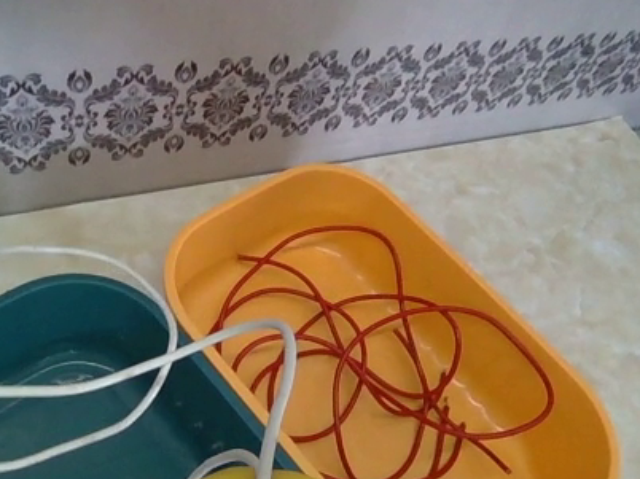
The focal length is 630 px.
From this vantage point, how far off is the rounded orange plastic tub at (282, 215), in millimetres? 393 millimetres
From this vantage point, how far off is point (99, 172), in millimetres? 384 millimetres
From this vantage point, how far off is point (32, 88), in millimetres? 312 millimetres
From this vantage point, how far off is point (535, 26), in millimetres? 470 millimetres
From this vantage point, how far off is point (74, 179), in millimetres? 377 millimetres
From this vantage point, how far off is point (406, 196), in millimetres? 495 millimetres
